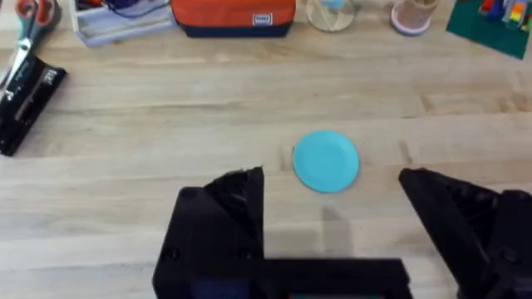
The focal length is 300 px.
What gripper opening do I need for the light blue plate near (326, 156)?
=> About 114 millimetres
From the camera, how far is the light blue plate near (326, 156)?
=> About 536 millimetres
